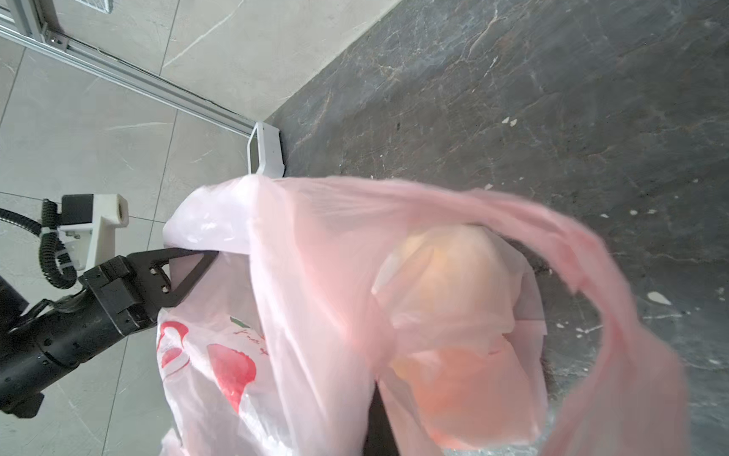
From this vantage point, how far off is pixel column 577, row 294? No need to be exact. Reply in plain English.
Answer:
Close to 19 cm.
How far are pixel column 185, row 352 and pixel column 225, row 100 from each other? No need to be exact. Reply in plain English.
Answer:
Roughly 65 cm.
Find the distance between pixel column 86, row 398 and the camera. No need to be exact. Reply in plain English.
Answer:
It's roughly 57 cm from the lens.
